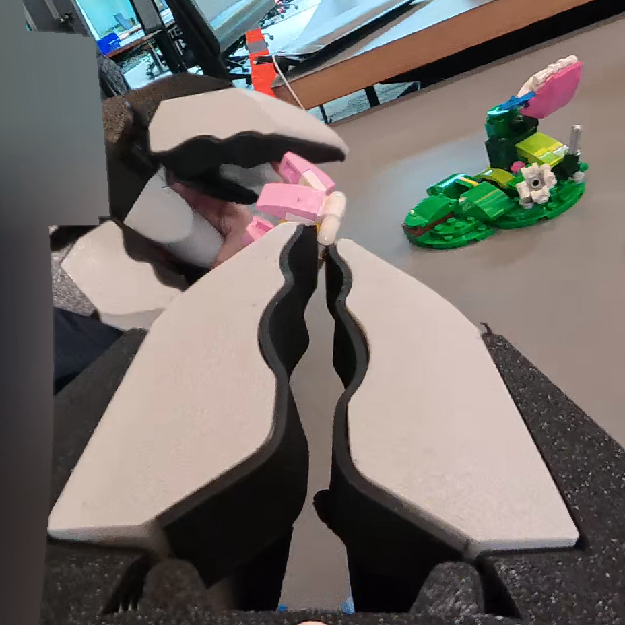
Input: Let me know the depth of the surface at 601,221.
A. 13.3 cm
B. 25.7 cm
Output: B
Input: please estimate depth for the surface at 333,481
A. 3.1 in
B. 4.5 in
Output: A
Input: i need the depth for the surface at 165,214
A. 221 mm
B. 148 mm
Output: A
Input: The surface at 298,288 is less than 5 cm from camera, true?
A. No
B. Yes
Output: A
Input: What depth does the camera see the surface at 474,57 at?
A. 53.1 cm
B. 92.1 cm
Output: A
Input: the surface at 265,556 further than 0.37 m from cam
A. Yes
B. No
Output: B
